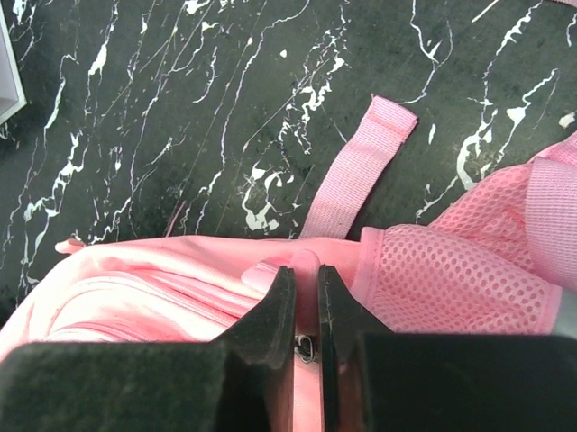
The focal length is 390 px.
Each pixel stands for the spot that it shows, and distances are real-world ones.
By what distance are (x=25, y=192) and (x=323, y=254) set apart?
330mm

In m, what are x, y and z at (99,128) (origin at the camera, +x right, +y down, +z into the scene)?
(-0.150, -0.070, 0.323)

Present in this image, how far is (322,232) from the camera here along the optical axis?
22.6 centimetres

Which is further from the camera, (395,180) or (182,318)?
(395,180)

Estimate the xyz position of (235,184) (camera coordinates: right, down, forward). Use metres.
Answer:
(-0.034, -0.020, 0.259)

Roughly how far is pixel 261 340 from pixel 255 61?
20.9cm

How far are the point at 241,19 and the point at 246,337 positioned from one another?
22.8cm

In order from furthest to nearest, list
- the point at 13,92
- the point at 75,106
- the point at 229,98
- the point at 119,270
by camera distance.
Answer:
the point at 13,92 > the point at 75,106 > the point at 229,98 > the point at 119,270

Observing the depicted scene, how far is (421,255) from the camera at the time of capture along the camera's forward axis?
0.520ft

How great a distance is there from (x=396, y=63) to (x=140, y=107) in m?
0.192

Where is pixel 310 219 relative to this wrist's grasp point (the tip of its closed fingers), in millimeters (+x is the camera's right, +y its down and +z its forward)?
(11, -17, 78)

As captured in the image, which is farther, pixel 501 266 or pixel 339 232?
pixel 339 232

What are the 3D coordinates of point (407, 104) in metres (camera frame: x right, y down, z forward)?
(0.063, -0.058, 0.201)

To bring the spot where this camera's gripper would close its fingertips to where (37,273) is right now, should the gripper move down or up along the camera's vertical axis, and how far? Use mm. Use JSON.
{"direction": "down", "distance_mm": 34}

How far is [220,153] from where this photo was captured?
0.264 metres

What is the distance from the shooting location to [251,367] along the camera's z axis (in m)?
0.046

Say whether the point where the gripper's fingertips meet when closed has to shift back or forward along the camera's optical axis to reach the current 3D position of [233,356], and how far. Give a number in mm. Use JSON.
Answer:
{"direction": "back", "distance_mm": 111}

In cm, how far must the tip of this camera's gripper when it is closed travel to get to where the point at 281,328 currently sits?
6.6

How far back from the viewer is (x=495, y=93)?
18.0 cm

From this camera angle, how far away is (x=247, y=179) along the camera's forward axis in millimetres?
255

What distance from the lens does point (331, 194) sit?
0.702 feet

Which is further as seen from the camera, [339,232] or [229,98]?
[229,98]

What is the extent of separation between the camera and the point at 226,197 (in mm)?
264

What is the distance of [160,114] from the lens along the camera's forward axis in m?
0.289

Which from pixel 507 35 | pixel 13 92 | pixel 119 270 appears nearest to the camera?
pixel 507 35

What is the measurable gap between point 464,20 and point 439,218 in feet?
0.322

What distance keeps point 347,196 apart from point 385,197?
21mm
